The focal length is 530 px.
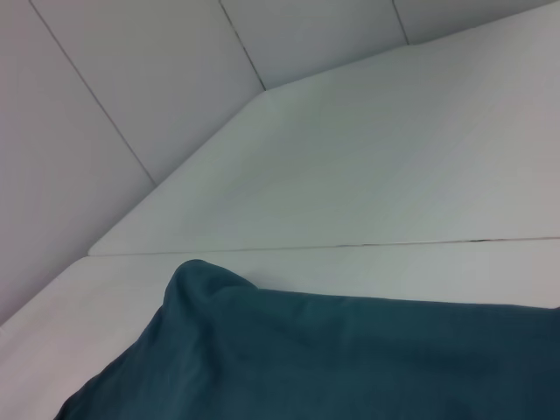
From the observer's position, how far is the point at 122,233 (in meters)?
0.908

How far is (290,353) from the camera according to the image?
1.375 ft

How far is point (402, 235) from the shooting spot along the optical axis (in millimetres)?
497

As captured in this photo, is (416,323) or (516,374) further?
(416,323)

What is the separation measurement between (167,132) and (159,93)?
0.261ft

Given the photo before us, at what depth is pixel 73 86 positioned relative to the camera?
951 millimetres

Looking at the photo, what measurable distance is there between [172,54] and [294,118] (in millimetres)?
321

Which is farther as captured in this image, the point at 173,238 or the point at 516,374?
the point at 173,238

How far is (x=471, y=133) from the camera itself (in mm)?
596

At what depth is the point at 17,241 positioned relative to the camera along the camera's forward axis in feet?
2.859

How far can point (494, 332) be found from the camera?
0.316 meters

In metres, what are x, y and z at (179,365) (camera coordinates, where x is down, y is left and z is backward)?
(0.139, 0.095, -0.484)

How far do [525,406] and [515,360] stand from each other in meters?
0.024

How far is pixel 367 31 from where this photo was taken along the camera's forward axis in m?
1.020

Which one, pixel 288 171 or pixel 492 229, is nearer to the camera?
pixel 492 229

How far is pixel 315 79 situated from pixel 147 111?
351 millimetres

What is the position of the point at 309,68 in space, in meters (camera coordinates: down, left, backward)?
(-0.311, -0.053, -1.150)
